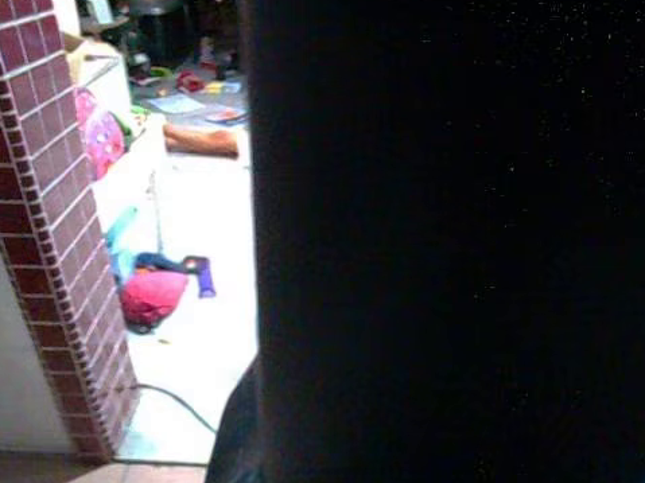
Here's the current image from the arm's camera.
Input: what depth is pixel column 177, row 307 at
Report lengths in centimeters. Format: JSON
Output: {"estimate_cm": 131.8}
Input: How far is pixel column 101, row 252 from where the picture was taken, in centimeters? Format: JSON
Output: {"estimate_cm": 89.6}
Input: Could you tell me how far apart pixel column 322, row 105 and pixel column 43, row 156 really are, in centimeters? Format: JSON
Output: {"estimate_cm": 75.0}
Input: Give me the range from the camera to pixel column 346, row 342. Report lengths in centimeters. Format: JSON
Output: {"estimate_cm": 6.1}
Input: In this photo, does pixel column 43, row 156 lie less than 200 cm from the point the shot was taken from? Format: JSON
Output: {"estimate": true}
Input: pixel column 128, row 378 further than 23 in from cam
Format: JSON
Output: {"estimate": true}
